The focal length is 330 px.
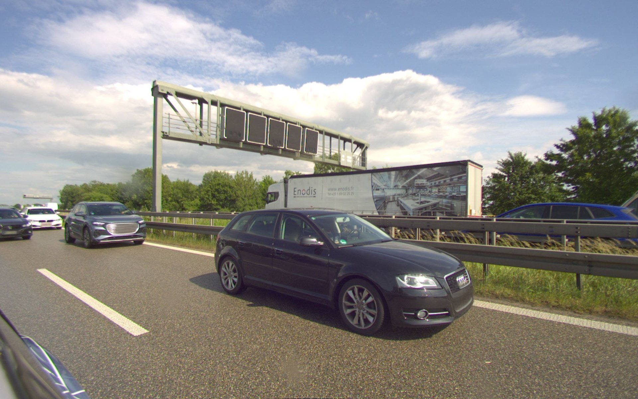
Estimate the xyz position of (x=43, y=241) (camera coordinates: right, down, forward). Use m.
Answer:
(-11.74, 1.81, 14.38)

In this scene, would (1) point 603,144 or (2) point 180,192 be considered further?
(2) point 180,192

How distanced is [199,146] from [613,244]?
19.2m

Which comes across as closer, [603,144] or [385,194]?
[385,194]

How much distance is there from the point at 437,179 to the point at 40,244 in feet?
60.8

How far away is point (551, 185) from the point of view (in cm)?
3240

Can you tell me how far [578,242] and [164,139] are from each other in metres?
18.4

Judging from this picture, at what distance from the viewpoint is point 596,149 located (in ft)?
77.4

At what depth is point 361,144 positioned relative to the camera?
3183cm

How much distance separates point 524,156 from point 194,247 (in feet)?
115

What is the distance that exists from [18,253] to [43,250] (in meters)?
0.66

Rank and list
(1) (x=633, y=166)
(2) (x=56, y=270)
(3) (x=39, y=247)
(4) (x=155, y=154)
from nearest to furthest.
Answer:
(2) (x=56, y=270)
(3) (x=39, y=247)
(4) (x=155, y=154)
(1) (x=633, y=166)

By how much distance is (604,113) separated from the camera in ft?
78.8

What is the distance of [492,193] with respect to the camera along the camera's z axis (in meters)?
16.3

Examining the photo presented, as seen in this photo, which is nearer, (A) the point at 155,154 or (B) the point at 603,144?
(A) the point at 155,154

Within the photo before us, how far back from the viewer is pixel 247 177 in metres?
55.0

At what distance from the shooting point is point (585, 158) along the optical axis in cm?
2394

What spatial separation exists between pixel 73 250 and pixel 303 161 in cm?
1747

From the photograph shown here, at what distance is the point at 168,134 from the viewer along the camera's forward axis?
17883 millimetres

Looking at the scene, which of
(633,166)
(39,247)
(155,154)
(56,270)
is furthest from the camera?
(633,166)

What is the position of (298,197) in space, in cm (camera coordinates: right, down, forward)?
(-116, -6, 2533)

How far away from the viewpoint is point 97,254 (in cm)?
1035

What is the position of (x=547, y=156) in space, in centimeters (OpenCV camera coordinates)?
(1828, -317, 2594)
